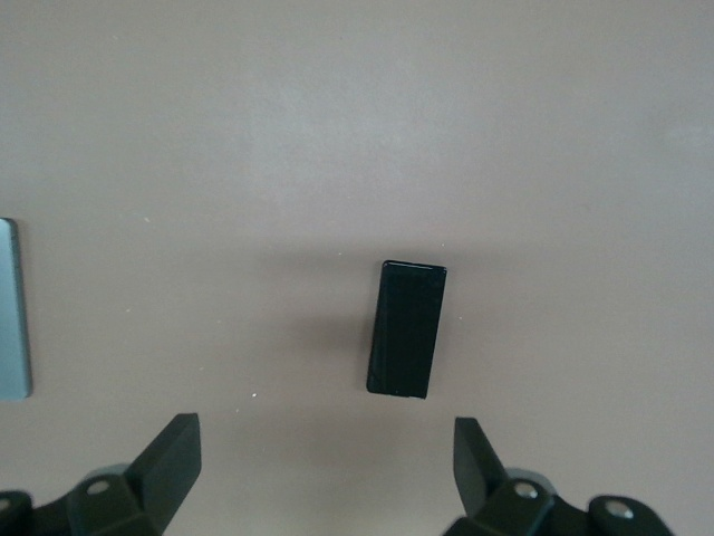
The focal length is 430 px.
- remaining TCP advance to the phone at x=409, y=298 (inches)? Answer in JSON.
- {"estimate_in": 12.5}
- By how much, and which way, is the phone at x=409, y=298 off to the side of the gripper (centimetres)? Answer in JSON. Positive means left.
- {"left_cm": -6.9}
